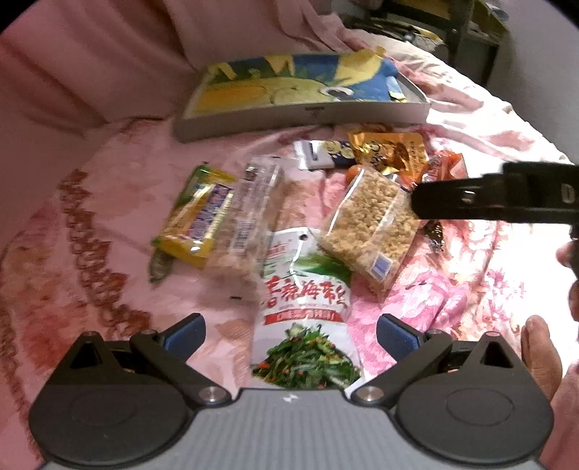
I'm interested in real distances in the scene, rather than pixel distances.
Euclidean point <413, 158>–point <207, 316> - 29.2 cm.
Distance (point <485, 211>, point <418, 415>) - 9.1 cm.
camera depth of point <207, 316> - 20.2 cm.
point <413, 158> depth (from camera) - 29.6 cm.
